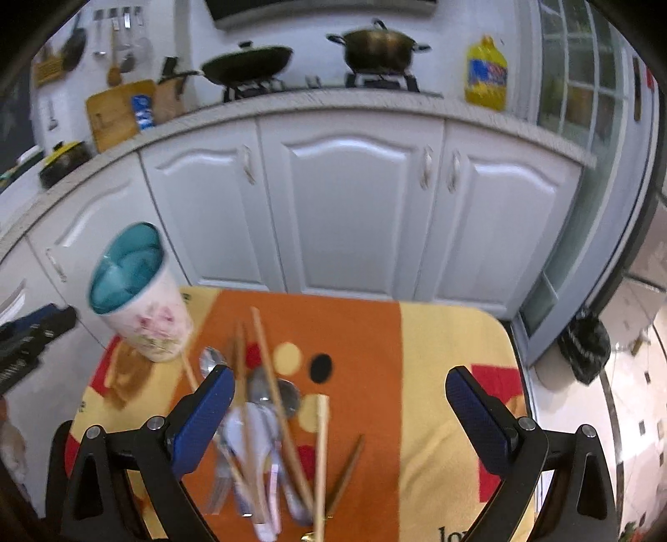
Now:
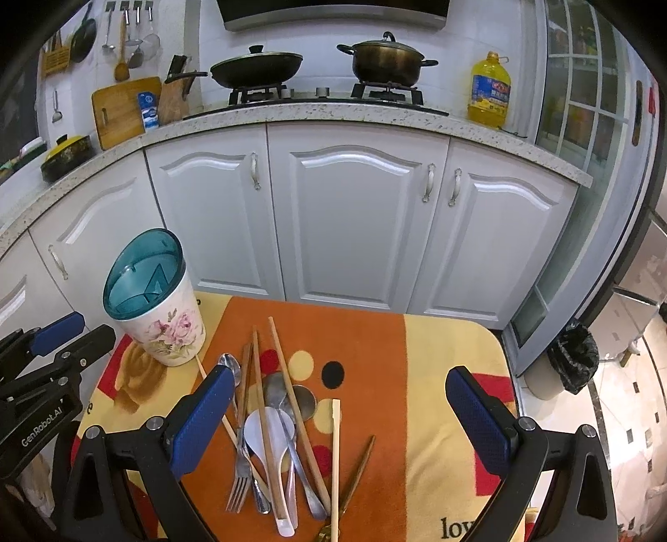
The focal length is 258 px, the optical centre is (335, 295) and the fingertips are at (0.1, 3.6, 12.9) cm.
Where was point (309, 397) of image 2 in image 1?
[294, 392]
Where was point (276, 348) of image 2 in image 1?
[259, 340]
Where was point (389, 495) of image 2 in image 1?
[380, 502]
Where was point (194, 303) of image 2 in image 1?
[178, 296]
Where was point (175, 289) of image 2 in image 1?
[157, 282]
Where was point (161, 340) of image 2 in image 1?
[143, 334]
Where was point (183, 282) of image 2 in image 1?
[165, 275]
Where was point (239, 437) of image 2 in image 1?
[220, 435]
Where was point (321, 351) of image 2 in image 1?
[309, 343]
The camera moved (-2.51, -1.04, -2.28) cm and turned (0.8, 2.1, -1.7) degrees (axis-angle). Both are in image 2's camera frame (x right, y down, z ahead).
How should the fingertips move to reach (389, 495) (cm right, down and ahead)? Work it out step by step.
Same point in image 1: (380, 502)
Lens distortion: too large to triangulate
Depth ≈ 19.2 cm
Right of the camera ≈ 5.3 cm
Down from the camera ≈ 19.6 cm
Offset = (right, down, depth) - fingertips = (5.3, 19.6, 19.2) - (0.1, 3.6, 12.9) = (5.2, 16.0, 6.3) cm
Between the fingers? no
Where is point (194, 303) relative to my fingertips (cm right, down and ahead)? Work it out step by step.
Same point in image 1: (178, 296)
Lens distortion: too large to triangulate
Depth ≈ 28.3 cm
Right of the camera ≈ -17.4 cm
Down from the camera ≈ 0.9 cm
Offset = (right, down, depth) - fingertips = (-17.4, 0.9, 28.3) - (0.1, 3.6, 12.9) = (-17.5, -2.7, 15.4) cm
Between the fingers? no
